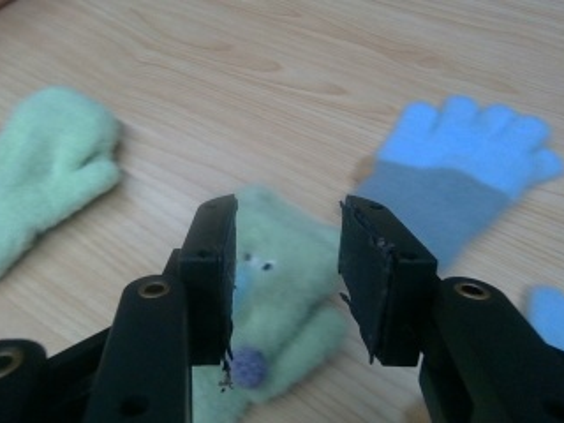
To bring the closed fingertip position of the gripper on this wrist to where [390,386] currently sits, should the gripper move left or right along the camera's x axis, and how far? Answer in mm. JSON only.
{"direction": "right", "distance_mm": 46}

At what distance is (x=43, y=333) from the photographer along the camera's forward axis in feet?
0.549

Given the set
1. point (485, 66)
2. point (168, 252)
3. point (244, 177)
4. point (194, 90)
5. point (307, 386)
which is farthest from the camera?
point (485, 66)

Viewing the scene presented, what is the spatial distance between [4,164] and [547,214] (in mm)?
291

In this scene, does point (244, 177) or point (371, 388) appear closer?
point (371, 388)

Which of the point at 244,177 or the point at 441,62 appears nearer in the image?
the point at 244,177

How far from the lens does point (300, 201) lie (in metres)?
0.211

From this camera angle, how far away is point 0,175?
0.626 ft

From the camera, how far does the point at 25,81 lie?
254mm

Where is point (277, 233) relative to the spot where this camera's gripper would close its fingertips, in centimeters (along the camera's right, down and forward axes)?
(-0.2, 0.3, 5.5)

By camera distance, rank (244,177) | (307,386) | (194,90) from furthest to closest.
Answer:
(194,90) > (244,177) > (307,386)

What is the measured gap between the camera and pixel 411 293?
0.240ft

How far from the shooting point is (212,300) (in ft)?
0.229

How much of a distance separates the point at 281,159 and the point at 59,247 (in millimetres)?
130

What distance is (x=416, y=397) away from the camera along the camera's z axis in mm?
163

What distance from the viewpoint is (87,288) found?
0.180 metres

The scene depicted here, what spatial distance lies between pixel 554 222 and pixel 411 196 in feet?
0.261

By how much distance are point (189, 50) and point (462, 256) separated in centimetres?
22.6

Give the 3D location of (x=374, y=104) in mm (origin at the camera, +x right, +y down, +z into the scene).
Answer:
(59, -69, 252)

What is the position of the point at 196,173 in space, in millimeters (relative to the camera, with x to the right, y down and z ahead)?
(-49, -22, 218)

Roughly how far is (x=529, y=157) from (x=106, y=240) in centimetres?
23.2

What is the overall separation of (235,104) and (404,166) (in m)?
0.112

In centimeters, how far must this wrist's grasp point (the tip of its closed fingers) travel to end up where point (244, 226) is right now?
5.8

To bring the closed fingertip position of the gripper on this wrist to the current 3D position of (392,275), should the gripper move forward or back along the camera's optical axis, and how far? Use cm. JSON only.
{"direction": "back", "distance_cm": 4.0}

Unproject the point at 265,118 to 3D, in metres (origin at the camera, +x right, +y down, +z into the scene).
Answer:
(-0.011, -0.059, 0.242)

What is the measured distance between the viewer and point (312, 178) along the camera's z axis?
219mm
